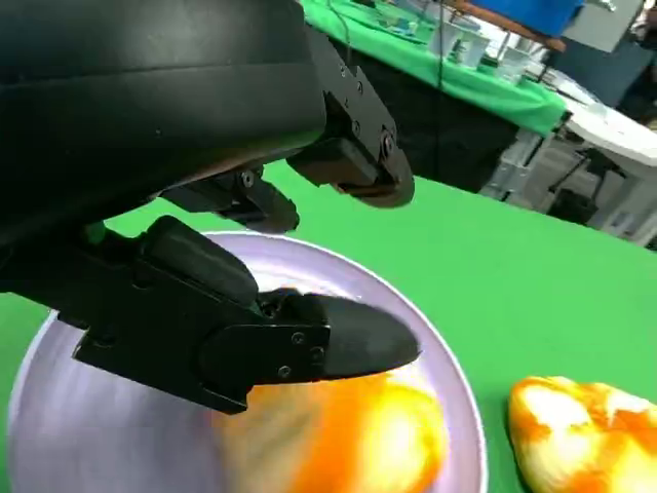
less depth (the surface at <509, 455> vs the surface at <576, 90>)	The surface at <509, 455>
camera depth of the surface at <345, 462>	13.7 cm
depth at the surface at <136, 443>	15.7 cm
